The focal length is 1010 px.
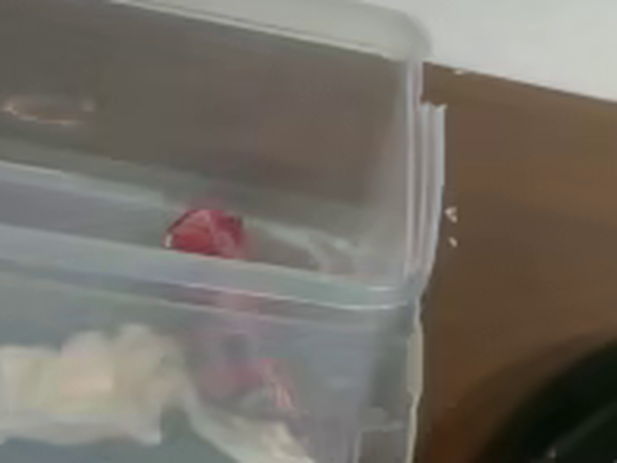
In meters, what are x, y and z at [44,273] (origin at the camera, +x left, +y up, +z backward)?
(0.059, -0.010, -0.242)

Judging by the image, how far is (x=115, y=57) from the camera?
0.420 m

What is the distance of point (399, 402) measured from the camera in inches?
14.09

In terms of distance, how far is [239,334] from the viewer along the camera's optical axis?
0.249m

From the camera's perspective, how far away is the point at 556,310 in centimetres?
42.9

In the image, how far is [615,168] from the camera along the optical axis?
546 millimetres

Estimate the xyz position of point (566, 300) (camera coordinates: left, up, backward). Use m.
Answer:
(-0.115, -0.031, -0.434)

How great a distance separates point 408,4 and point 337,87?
0.695 ft

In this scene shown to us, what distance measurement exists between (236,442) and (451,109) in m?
0.340

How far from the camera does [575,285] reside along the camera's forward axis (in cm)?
44.7

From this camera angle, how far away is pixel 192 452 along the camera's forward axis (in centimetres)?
28.1

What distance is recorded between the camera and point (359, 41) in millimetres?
398

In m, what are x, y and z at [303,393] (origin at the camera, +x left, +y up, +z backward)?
(0.000, -0.042, -0.264)

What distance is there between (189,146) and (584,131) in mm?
256

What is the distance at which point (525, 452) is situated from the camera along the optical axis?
338mm

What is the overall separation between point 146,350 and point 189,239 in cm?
14.2
